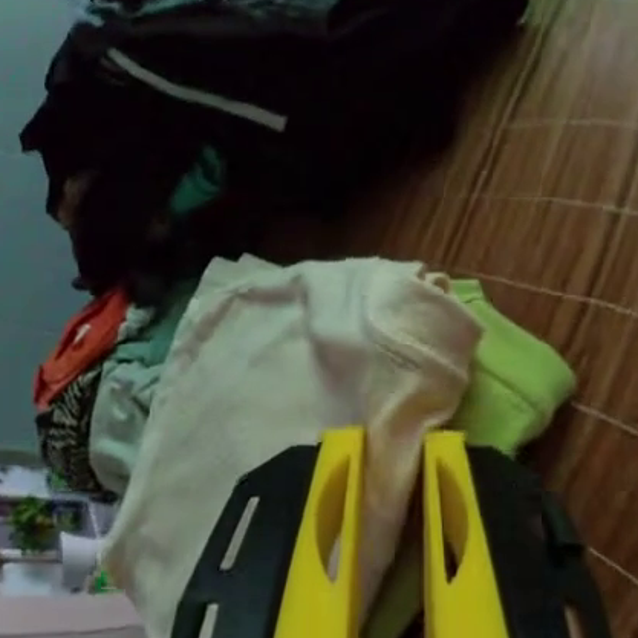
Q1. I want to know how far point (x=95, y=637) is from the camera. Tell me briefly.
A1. Point (x=95, y=637) lies at roughly 1444 mm from the camera.

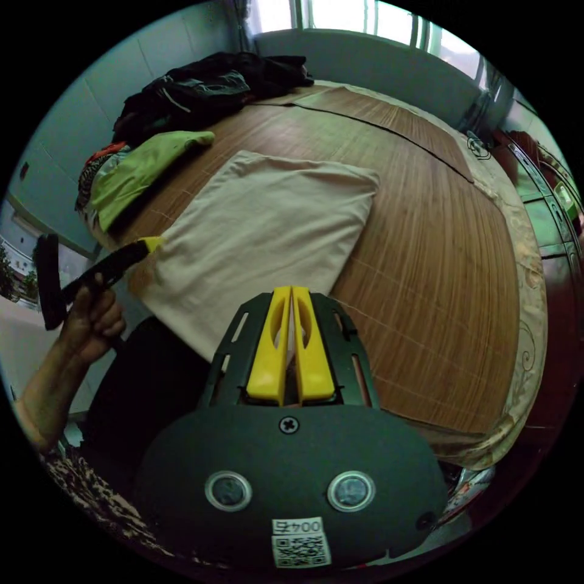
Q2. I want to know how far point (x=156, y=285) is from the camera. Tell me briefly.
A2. Point (x=156, y=285) lies at roughly 235 mm from the camera.

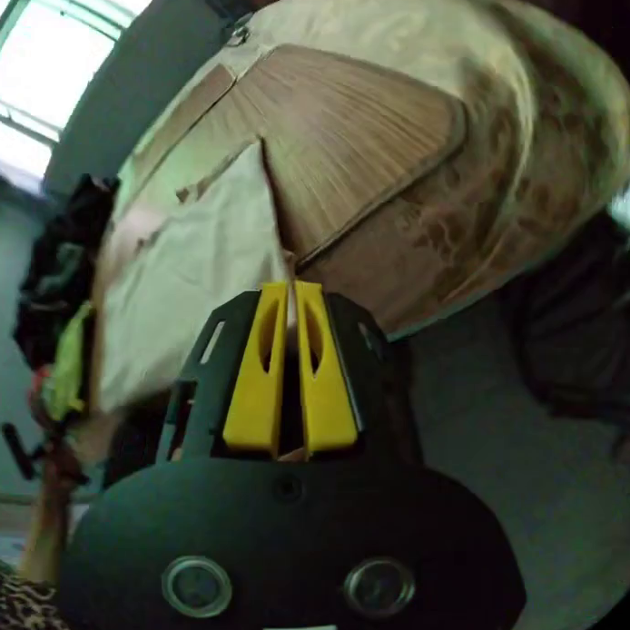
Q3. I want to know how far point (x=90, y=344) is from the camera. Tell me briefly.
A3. Point (x=90, y=344) lies at roughly 615 mm from the camera.

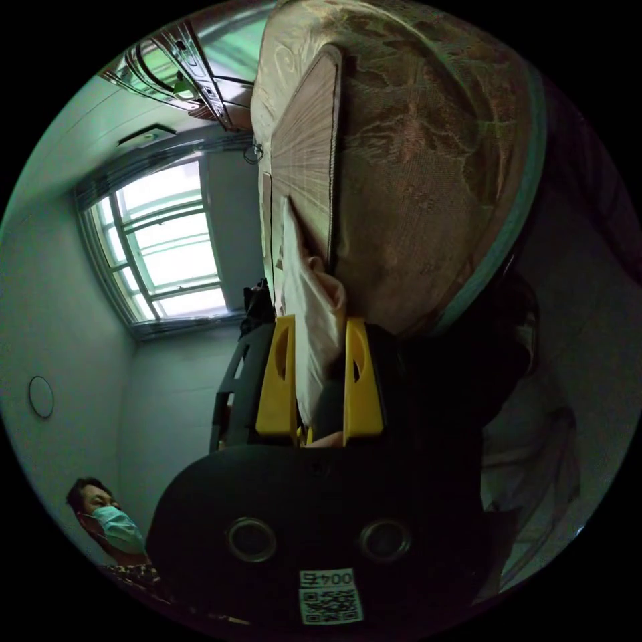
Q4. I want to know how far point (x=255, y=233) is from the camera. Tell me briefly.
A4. Point (x=255, y=233) lies at roughly 2276 mm from the camera.

